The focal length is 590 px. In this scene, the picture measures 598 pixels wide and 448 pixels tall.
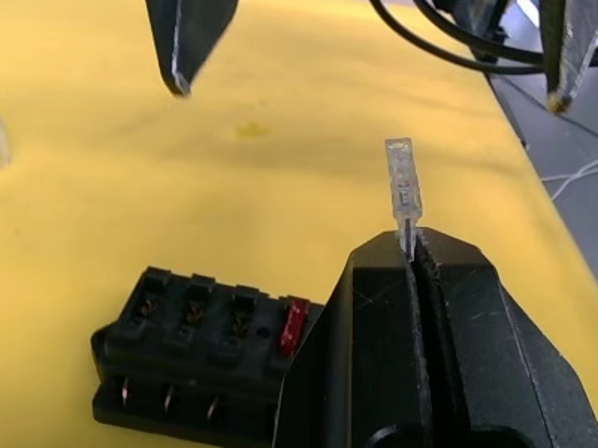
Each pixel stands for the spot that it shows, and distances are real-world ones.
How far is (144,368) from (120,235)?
0.274ft

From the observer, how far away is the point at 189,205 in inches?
10.43

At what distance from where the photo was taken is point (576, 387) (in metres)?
0.062

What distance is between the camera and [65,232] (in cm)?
24.4

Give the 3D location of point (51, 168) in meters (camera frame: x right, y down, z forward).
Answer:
(-0.110, -0.026, 0.273)

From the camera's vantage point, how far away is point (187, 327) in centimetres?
18.0

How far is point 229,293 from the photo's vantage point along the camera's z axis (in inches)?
7.76

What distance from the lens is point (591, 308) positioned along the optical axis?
245 millimetres

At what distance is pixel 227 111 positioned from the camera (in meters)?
0.329

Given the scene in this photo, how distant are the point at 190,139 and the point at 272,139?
42mm

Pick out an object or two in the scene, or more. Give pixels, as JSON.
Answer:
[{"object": "pale grey fuse", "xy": [402, 181]}]

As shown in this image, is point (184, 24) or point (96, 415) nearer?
point (184, 24)

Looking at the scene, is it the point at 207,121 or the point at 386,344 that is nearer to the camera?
the point at 386,344

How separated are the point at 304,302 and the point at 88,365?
75 millimetres

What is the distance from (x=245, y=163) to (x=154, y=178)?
0.045 meters

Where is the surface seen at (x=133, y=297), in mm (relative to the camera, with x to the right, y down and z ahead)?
(-51, 23, 189)

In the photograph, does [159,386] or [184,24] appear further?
[159,386]

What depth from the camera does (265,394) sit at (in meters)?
0.171
